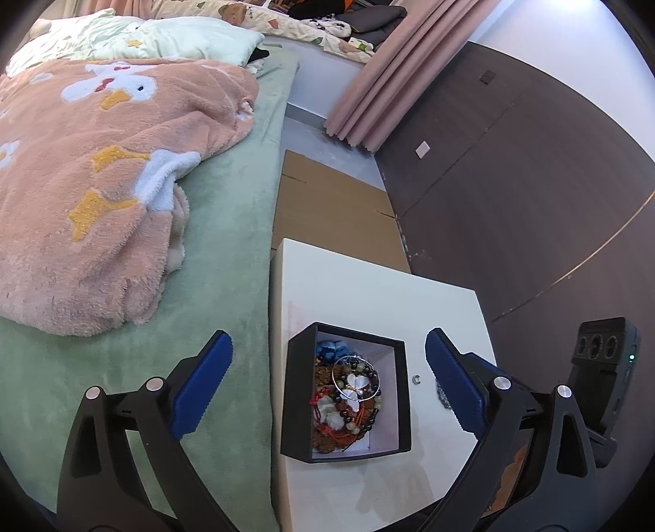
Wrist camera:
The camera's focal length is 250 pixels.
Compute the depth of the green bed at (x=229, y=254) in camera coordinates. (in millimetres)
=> 270 millimeters
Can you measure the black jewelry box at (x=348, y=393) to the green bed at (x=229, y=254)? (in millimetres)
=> 194 millimeters
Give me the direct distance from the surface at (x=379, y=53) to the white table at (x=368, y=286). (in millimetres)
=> 1481 millimeters
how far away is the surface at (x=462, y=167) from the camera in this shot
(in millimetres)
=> 1025 millimeters
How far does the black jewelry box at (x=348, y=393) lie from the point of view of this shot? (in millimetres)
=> 216 millimeters
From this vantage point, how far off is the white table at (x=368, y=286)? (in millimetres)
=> 350 millimeters
